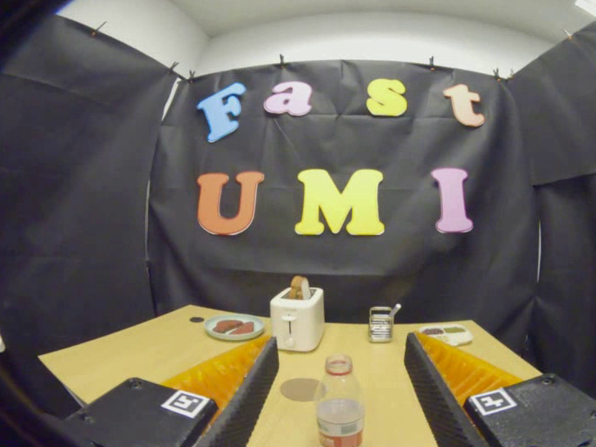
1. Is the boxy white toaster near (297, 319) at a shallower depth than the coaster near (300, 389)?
no
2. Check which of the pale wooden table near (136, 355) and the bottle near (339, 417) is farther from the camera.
the pale wooden table
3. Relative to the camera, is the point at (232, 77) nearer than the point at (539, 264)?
no
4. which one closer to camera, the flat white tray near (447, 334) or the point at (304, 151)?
the flat white tray near (447, 334)
